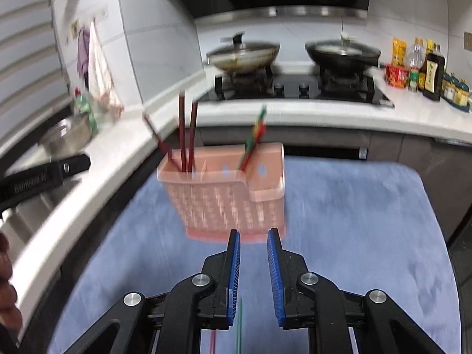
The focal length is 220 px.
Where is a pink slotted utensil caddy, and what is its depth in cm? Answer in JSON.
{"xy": [222, 206], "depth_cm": 33.2}
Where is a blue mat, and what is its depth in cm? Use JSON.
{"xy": [359, 228], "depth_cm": 37.1}
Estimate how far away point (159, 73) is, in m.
0.825
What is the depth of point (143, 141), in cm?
63.0
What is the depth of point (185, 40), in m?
0.969
